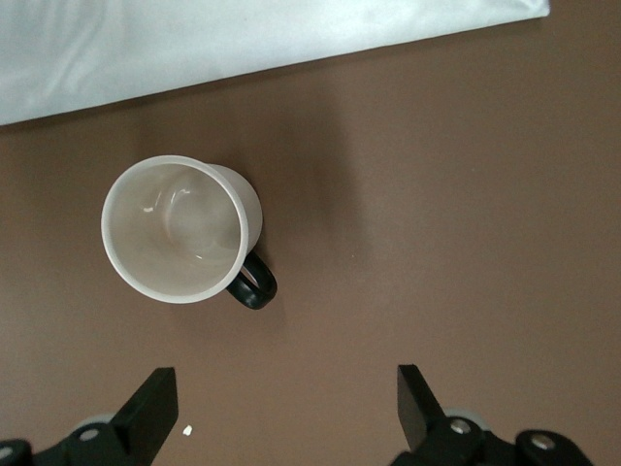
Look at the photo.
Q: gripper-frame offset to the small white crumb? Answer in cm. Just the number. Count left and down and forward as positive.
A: (+10.7, +14.6, +17.3)
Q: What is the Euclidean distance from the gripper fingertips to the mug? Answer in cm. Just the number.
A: 20.1
